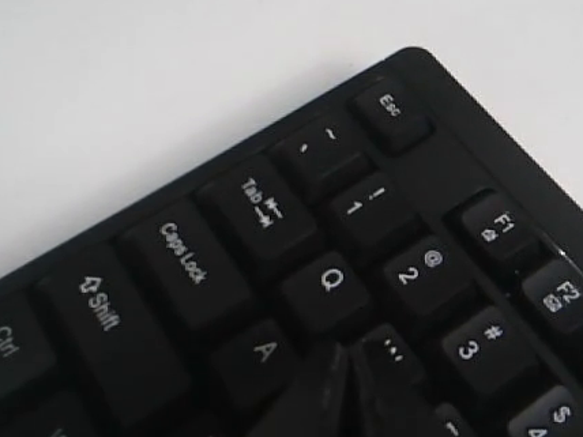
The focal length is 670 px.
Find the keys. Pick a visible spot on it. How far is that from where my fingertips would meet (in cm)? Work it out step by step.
Where the fingertips would meet: pixel (348, 426), depth: about 12.0 cm
Keys: pixel (177, 266), depth: about 13.7 cm
Ahead = object depth - fingertip depth = 13.7 - 12.0 = 1.7 cm
Right of the fingertips: about -3.5 cm
Down from the fingertips: about -2.8 cm
Distance = sqrt(ahead^2 + right^2 + down^2) = sqrt(1.7^2 + (-3.5)^2 + (-2.8)^2) = 4.8 cm
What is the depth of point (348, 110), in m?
0.157
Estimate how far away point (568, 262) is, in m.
0.138
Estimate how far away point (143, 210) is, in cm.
14.6
